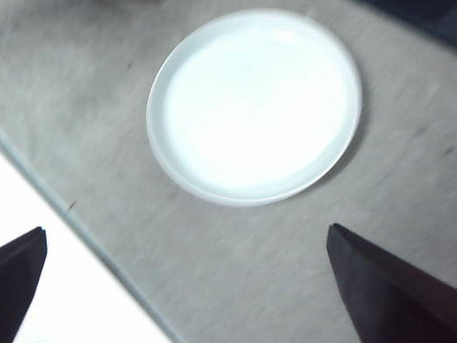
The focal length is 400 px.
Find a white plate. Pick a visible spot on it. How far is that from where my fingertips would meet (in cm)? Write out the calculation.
Where the fingertips would meet: pixel (190, 237), depth ≈ 12.3 cm
White plate: pixel (254, 107), depth ≈ 36.4 cm
Forward = object depth - fingertip depth = 36.4 - 12.3 = 24.1 cm
Right of the fingertips ≈ 6.0 cm
Down from the fingertips ≈ -6.1 cm
Total distance = √(forward² + right² + down²) = √(24.1² + 6.0² + (-6.1)²) = 25.6 cm
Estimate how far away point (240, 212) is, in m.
0.339
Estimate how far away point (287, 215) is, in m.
0.327
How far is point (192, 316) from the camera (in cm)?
32.3
